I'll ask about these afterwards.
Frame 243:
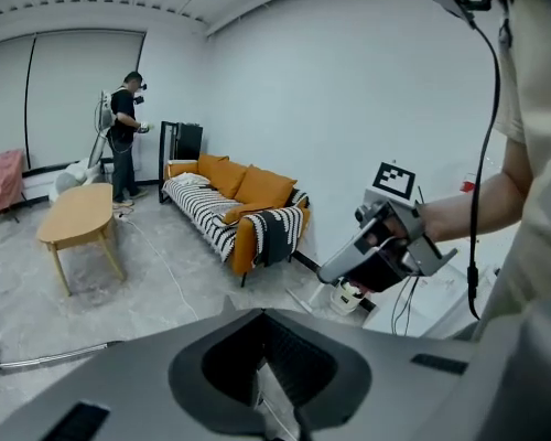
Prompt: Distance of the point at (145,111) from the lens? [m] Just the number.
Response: 1.85

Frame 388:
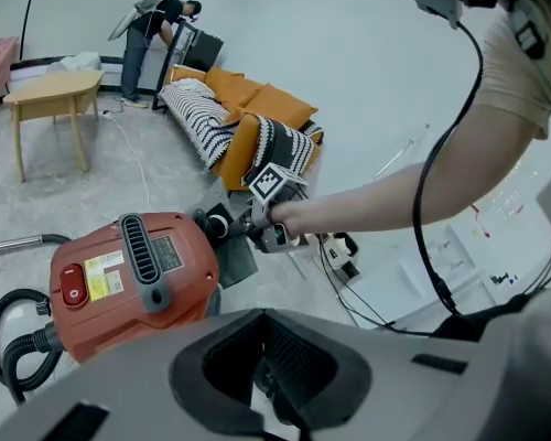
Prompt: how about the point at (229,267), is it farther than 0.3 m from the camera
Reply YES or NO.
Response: YES

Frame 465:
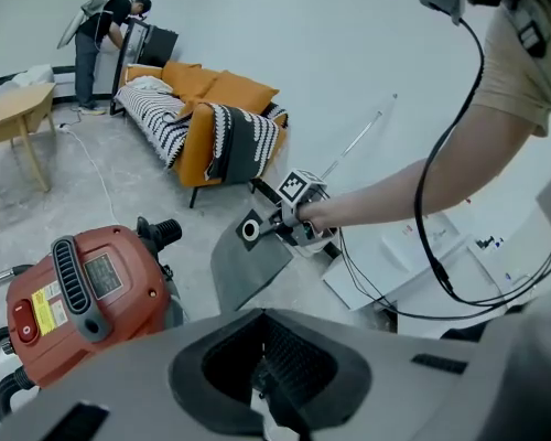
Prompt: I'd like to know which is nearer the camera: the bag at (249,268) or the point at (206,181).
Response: bag at (249,268)

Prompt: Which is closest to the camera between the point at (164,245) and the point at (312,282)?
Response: point at (164,245)

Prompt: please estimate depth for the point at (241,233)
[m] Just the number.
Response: 0.50

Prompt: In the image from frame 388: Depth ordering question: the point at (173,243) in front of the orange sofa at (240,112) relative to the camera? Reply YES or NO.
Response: YES

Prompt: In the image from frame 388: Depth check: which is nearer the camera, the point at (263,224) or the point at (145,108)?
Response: point at (263,224)

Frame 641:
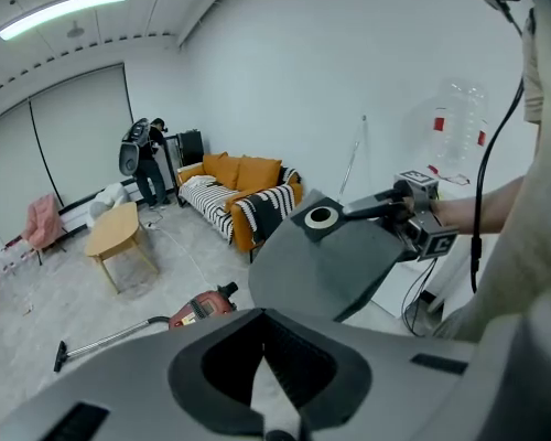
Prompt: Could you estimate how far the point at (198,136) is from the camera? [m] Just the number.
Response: 2.33

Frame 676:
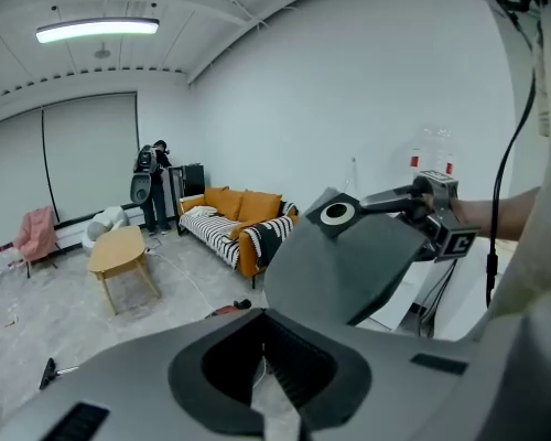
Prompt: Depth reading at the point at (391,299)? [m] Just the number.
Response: 0.94

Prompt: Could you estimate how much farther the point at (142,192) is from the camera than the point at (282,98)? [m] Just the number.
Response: 0.53

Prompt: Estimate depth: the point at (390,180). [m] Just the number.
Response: 1.06

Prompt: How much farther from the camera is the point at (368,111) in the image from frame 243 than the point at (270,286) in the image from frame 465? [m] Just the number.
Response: 0.19

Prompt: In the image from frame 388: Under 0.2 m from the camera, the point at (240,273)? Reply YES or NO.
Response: NO

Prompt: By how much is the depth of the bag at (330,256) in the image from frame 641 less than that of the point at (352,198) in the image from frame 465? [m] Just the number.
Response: 0.05

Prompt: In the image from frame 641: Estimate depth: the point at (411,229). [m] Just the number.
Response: 0.22

